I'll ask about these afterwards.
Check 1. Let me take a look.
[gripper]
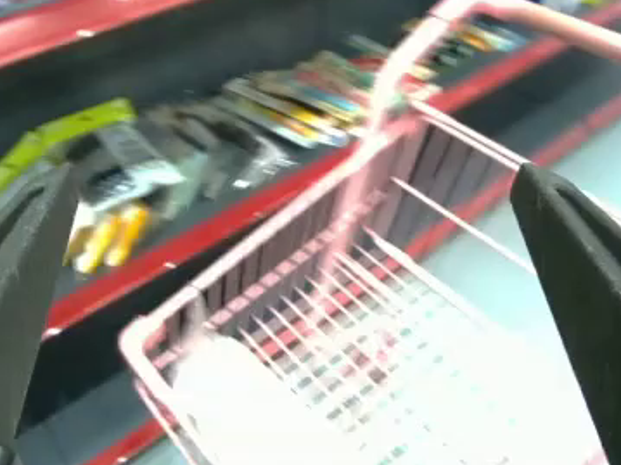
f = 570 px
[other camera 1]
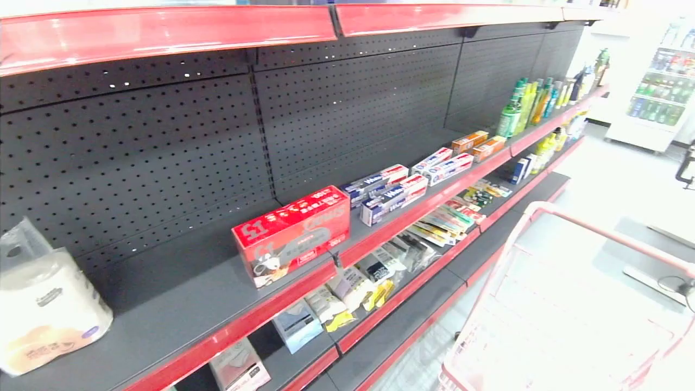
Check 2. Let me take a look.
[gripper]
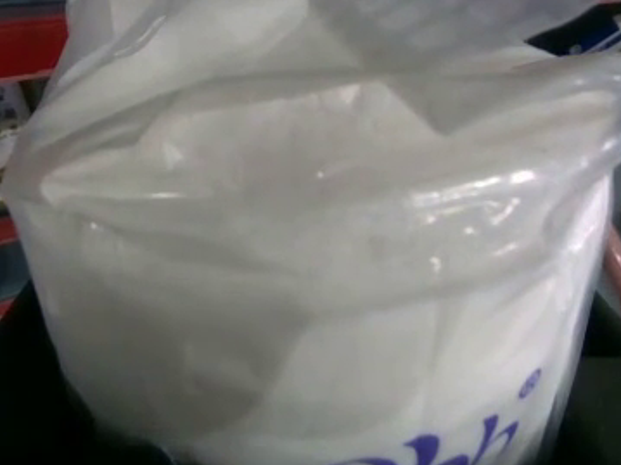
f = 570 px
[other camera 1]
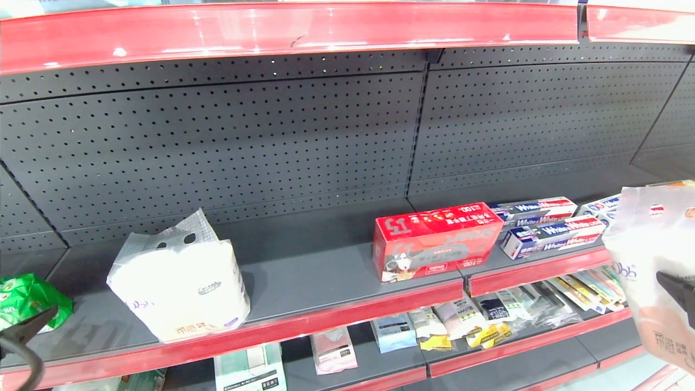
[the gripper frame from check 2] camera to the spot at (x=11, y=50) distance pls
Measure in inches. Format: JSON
{"answer_in": 12.4}

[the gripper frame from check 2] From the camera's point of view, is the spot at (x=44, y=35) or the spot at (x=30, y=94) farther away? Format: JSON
{"answer": "spot at (x=30, y=94)"}

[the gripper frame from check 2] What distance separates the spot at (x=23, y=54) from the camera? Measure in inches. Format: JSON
{"answer_in": 12.6}

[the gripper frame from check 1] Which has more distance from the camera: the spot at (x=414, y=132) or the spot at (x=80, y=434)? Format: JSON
{"answer": "spot at (x=80, y=434)"}

